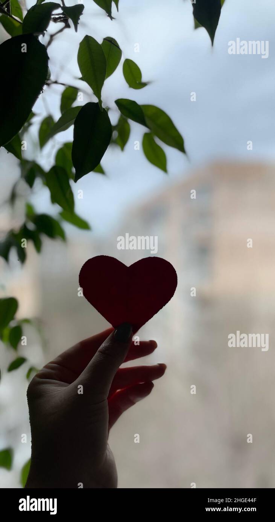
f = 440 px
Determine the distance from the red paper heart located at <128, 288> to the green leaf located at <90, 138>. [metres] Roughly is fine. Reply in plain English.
0.13m
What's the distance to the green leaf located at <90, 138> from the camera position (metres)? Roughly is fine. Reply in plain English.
Maybe 0.33m.
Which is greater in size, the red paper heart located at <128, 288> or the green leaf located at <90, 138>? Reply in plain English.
bigger is the red paper heart
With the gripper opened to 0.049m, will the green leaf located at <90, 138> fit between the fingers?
Yes
